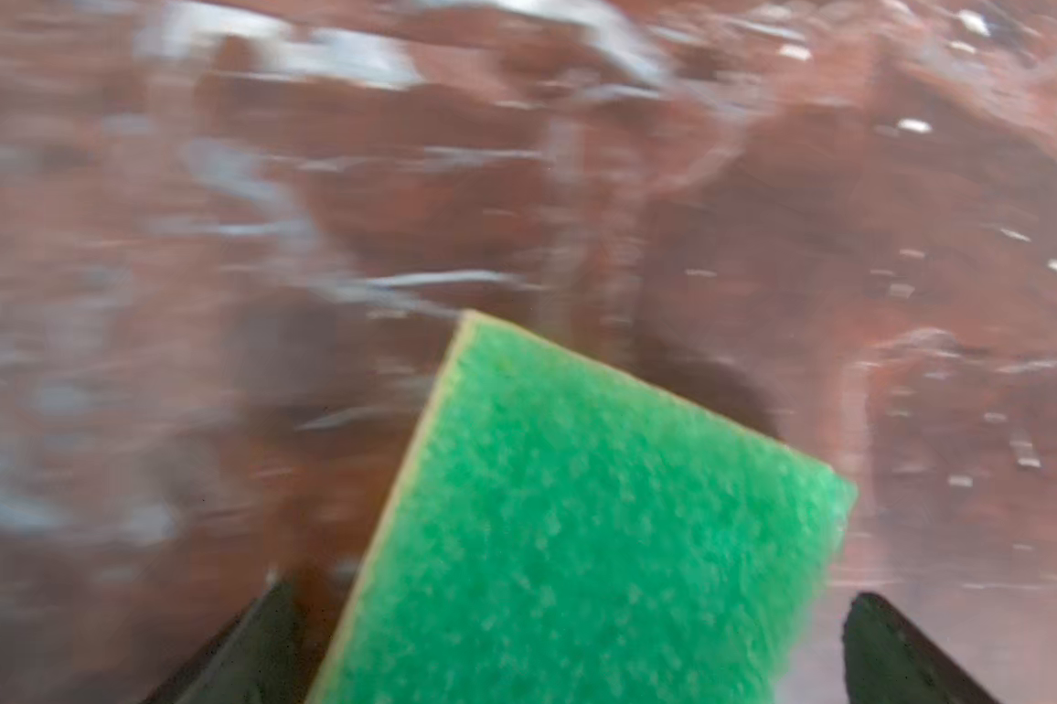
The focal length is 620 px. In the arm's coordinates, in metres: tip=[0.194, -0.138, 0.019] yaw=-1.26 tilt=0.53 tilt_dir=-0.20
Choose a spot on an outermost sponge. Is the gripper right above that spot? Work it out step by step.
Outermost sponge: at (603, 547)
Spot straight below the gripper: (560, 636)
Gap right in the image ≈ 0.006 m
Gap up in the image ≈ 0.014 m
Image right, in the arm's axes = (cos(yaw), sin(yaw)) = (cos(-1.26), sin(-1.26)) = (0.306, -0.952)
Image up, in the arm's axes = (-sin(yaw), cos(yaw)) = (0.952, 0.306)
Move = gap right * image right + gap up * image up = 0.006 * (0.306, -0.952) + 0.014 * (0.952, 0.306) = (0.015, -0.001) m
New position = tip + move = (0.194, -0.138) + (0.015, -0.001) = (0.209, -0.139) m
Length of the move = sqrt(0.015^2 + (-0.001)^2) = 0.015 m
Lined up (within 0.02 m)? 0.015 < 0.02, so yes
